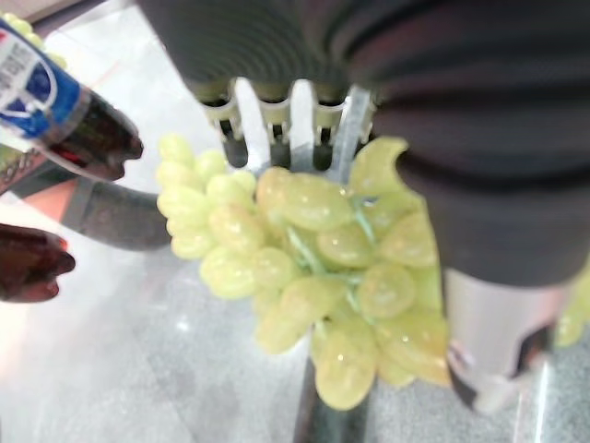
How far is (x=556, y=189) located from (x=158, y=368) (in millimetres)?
654

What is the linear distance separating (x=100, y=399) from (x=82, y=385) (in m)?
0.06

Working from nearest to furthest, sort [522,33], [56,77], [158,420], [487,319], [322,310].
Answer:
1. [522,33]
2. [487,319]
3. [322,310]
4. [56,77]
5. [158,420]

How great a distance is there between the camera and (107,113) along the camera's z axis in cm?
23.7

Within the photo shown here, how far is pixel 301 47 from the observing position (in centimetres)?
6.2

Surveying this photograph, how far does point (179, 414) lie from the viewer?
0.52 m

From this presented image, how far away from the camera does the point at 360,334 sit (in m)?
0.12

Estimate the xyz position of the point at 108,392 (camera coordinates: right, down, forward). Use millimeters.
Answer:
(-385, 308, 581)

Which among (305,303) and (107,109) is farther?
(107,109)

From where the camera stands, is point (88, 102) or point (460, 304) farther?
point (88, 102)

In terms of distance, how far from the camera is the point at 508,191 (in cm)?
5.0

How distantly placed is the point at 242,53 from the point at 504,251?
70 mm

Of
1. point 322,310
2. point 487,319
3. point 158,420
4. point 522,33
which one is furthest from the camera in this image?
point 158,420

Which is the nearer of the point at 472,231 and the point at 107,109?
the point at 472,231

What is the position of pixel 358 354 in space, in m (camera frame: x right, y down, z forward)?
(0.023, 0.046, 0.114)

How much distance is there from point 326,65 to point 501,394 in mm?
98

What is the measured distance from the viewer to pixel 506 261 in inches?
2.12

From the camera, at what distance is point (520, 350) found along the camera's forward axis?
6.5 cm

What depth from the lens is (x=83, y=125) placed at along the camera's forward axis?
8.76 inches

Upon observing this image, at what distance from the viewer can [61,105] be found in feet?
0.68

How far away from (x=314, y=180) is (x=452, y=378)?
0.09 meters

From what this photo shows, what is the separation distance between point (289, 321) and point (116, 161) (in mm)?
229

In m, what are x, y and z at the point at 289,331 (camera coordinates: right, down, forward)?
(-0.005, 0.041, 0.126)
